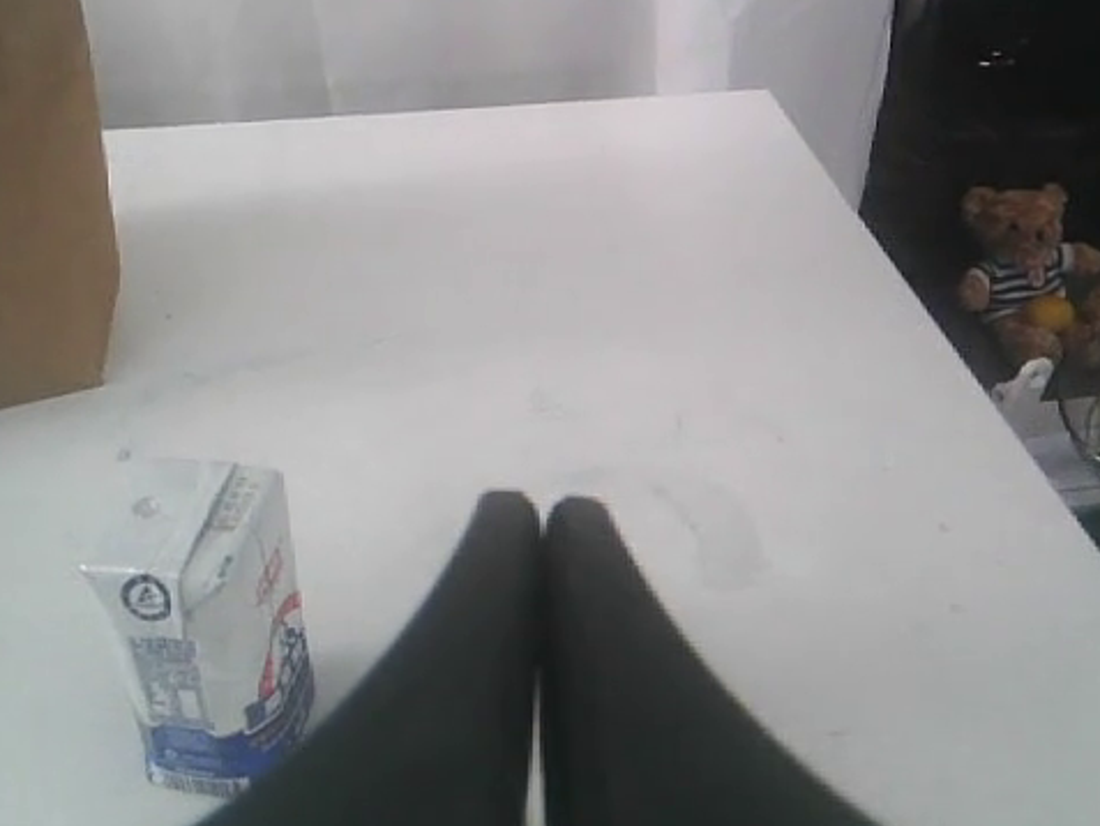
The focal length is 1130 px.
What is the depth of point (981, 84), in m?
2.233
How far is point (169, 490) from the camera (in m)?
0.328
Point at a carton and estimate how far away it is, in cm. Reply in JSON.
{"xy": [190, 577], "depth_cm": 30.4}
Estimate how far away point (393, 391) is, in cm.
52.2
